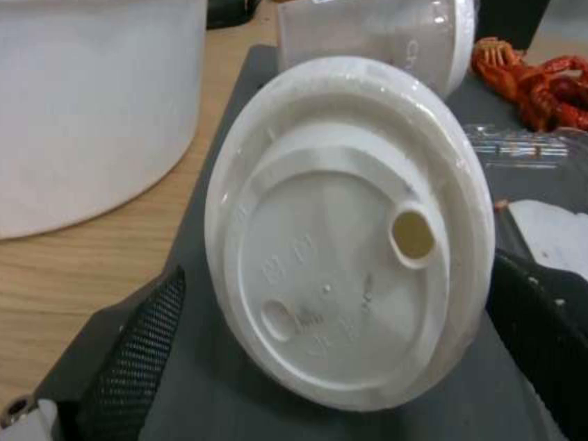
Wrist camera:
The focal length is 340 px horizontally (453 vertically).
Please tell me the depth of the surface at <39, 13> as seen from the camera. (in inches) Use a full sentence. The depth at the surface at <39, 13> is 4.6 inches.
Looking at this photo, what's the depth of the surface at <220, 432>? (in inches) Use a full sentence. The surface at <220, 432> lies at roughly 4.9 inches from the camera.
Estimate the distance between the camera and the surface at <26, 185>. (in inches) Use a full sentence. The surface at <26, 185> lies at roughly 6.0 inches from the camera.
How far apart are the surface at <572, 282> and the surface at <108, 385> in real space, point to point? (in inches) Use a full sentence. The surface at <572, 282> and the surface at <108, 385> are 4.5 inches apart.
Is the surface at <44, 316> or is the surface at <75, 28> the farther one from the camera? Use a full sentence. Between the surface at <75, 28> and the surface at <44, 316>, the one that lies farther from the camera is the surface at <44, 316>.
How far do you reckon the surface at <44, 316> is from the surface at <26, 185>? (in inches) Use a full sentence. The Euclidean distance from the surface at <44, 316> to the surface at <26, 185> measures 1.8 inches.
